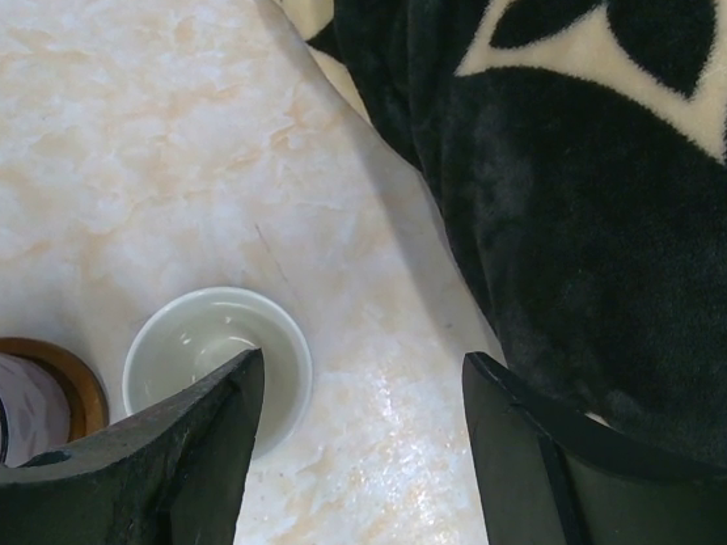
Question: Would you say the surface at <218, 326> sits under 0.72 m away from the camera? Reply YES or NO.
Answer: YES.

Question: So how far is the surface at <444, 24> from the surface at <596, 114>? [metres] Digits only.
Answer: 0.093

Question: Camera-to-surface at <444, 24> range? [metres] Digits only.
Answer: 0.255

